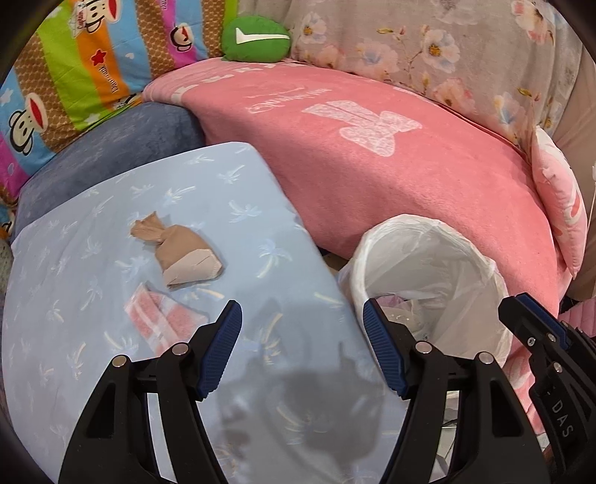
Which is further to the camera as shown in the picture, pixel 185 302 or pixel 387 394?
pixel 185 302

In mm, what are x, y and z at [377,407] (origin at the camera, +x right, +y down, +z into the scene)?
(69, 154, 166)

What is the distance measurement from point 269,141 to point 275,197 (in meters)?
0.172

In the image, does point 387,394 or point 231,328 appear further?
point 387,394

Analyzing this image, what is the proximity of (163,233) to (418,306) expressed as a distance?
442 millimetres

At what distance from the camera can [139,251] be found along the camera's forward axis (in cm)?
24.4

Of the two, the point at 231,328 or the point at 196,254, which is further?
the point at 196,254

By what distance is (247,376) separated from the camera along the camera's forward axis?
0.179 metres

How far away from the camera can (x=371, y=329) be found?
0.333ft

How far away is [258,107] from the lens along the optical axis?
42.7cm

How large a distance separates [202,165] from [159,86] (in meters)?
0.661

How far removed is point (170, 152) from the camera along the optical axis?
58.2 cm

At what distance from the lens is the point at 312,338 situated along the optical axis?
20.7cm

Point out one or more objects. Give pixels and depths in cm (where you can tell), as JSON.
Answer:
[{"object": "pale blue palm-print cover", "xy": [112, 290], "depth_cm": 20.5}, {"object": "dark blue cushion", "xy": [112, 149]}]

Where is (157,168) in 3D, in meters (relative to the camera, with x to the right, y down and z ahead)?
(-0.273, -0.141, 0.350)

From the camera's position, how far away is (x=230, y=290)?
0.229 m

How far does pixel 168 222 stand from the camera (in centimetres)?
27.7

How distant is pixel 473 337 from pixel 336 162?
36.4 centimetres
